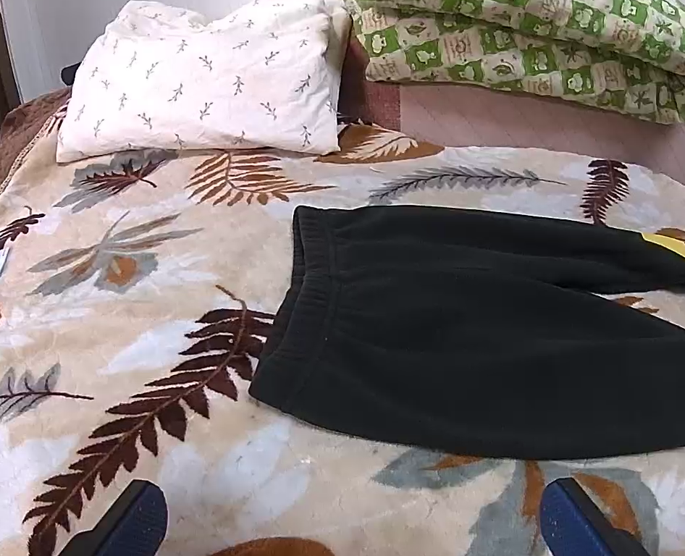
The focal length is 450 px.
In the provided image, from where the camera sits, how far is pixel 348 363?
24.4cm

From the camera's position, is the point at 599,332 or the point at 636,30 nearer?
the point at 599,332

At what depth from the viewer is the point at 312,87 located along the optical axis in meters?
0.502

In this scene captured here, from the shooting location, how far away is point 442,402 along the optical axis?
8.96 inches

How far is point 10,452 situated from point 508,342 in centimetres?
31.1

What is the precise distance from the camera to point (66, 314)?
11.83 inches

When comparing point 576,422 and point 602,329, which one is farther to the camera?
point 602,329

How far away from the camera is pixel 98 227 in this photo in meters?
0.419

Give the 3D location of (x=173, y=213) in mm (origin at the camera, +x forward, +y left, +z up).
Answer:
(428, 170, 70)

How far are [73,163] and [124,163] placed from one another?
9.4 cm

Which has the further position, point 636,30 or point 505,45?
point 505,45

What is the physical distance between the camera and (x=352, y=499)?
7.54 inches

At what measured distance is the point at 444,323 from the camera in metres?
0.265

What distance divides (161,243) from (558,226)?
0.352m

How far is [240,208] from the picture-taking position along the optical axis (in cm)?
42.9

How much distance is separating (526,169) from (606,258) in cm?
22.0

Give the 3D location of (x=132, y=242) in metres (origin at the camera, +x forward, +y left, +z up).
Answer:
(0.385, 0.195, 0.039)

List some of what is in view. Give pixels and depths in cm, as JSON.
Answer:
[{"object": "bed", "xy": [10, 386], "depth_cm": 23.9}, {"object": "pants", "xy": [525, 341], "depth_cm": 25.8}]
